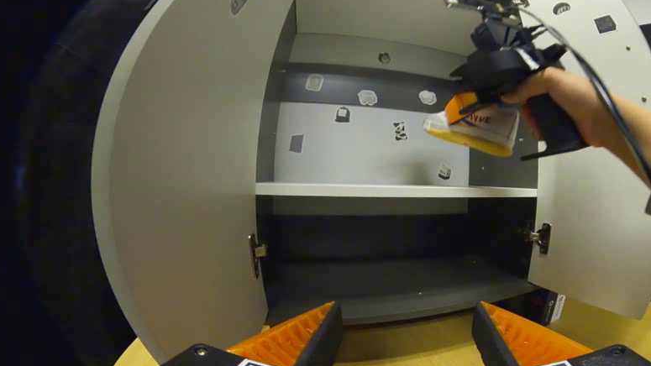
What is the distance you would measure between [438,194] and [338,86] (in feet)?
1.216

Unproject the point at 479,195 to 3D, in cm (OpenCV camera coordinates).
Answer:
(21.9, 2.0, 33.9)

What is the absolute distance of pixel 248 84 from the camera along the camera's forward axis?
258 millimetres

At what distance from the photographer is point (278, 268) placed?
49.5cm

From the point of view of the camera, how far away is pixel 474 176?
558 mm

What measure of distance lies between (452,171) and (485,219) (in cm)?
16.2

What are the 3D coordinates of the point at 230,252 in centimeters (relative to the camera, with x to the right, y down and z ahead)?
(-9.3, 7.1, 23.6)

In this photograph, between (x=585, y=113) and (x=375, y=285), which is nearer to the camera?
(x=585, y=113)

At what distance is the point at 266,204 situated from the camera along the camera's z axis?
47.8 cm

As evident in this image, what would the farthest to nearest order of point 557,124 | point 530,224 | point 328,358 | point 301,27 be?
1. point 301,27
2. point 530,224
3. point 557,124
4. point 328,358

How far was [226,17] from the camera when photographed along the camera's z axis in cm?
15.8

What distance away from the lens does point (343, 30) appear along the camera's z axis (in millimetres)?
552

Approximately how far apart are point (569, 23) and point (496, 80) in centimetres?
29.1

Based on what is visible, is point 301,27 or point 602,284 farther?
point 301,27

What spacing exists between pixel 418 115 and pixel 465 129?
0.315 metres

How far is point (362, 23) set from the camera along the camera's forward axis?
0.516m

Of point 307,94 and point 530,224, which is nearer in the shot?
point 530,224

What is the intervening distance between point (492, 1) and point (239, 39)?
64.6 cm

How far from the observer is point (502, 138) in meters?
0.272

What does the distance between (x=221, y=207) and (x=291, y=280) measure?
0.880 ft

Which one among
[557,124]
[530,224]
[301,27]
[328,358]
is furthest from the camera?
[301,27]

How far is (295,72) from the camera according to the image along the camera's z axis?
1.828ft

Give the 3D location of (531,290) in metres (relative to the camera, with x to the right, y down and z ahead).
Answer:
(0.330, 0.215, 0.318)
